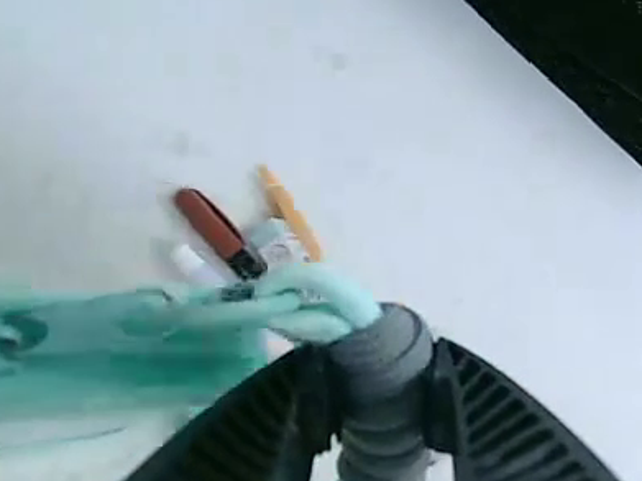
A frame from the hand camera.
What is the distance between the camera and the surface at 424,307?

38 centimetres

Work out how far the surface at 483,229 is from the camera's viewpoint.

41 centimetres

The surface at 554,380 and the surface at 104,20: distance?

30 centimetres

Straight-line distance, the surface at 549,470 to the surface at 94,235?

28 centimetres

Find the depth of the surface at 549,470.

10 centimetres

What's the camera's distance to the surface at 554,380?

38 centimetres

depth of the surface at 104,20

39 centimetres

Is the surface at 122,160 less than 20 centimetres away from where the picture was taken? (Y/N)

N

